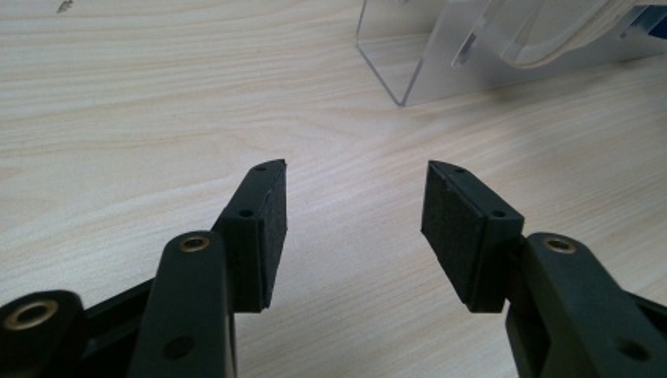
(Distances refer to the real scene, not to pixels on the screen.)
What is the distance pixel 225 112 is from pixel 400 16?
135 mm

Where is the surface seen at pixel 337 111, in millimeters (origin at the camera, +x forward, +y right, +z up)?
(199, 2, 46)

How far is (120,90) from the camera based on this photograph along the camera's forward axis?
0.592 ft

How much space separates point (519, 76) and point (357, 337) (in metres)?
0.210

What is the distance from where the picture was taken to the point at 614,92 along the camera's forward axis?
26.3 centimetres

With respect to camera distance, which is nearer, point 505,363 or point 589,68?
point 505,363

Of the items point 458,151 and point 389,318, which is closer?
point 389,318

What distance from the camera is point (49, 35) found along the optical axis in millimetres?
193

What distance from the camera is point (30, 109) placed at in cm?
16.5

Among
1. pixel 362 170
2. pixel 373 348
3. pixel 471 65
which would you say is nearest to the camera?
pixel 373 348

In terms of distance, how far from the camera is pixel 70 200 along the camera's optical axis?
0.144 meters

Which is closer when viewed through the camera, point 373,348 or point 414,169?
point 373,348

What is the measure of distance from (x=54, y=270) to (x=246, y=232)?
10.2 centimetres

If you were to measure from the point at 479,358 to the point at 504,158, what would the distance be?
117 mm

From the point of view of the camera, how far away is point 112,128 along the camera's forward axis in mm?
167

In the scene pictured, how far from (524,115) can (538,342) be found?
19.8 centimetres

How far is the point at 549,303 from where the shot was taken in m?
0.061

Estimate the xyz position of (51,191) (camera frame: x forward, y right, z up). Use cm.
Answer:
(14.5, -12.1, -0.1)

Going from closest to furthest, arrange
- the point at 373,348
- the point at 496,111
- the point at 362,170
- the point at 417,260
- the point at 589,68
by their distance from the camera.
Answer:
the point at 373,348, the point at 417,260, the point at 362,170, the point at 496,111, the point at 589,68

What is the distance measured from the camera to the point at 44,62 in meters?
0.182

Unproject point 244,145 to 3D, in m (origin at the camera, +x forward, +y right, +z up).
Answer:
(0.175, -0.046, 0.022)

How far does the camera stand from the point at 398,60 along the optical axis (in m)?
0.230
